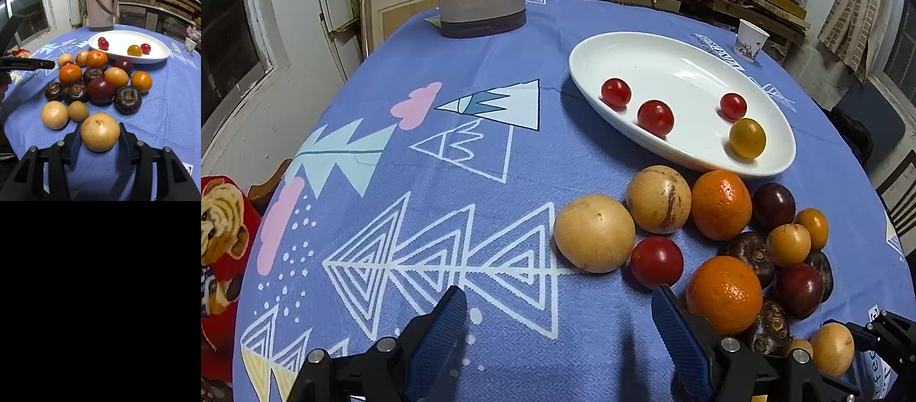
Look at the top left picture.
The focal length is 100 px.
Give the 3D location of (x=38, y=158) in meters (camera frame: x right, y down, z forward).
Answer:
(-0.051, 0.047, 0.055)

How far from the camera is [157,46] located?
0.25m

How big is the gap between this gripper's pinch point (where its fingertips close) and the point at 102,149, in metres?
0.04

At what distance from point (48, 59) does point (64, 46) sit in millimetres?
105

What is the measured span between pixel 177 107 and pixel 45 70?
1.111 ft

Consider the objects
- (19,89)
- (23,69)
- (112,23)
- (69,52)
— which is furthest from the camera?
(112,23)

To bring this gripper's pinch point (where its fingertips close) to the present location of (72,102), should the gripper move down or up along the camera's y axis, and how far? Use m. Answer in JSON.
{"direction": "up", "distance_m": 0.035}

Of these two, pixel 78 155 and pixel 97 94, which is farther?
pixel 97 94

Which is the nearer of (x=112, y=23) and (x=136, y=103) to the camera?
(x=136, y=103)

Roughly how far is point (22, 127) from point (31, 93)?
0.288ft

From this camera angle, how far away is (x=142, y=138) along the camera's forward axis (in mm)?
113

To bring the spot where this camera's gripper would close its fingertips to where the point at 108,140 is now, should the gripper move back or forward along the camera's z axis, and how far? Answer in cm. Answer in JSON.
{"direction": "back", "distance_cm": 4.0}

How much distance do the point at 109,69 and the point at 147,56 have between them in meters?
0.16

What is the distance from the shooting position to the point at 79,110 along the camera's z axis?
0.12 meters

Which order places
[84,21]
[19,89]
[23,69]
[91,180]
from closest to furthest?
[91,180] < [23,69] < [19,89] < [84,21]

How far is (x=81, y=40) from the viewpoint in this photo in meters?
0.36

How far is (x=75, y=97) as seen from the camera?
0.14 m

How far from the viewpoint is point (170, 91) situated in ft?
0.51

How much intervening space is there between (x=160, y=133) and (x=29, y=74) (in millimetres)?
366

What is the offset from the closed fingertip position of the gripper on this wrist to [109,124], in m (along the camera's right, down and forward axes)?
(0.009, -0.014, -0.033)

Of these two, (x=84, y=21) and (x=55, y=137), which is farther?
(x=84, y=21)

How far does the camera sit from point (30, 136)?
12.0 centimetres

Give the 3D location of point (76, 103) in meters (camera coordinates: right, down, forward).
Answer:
(-0.032, 0.004, 0.126)

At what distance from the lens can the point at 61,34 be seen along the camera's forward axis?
1.14 metres

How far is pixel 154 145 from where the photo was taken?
0.338 ft

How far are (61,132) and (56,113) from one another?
0.03 meters

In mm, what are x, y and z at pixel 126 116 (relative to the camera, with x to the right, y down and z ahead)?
(38, 23, 134)
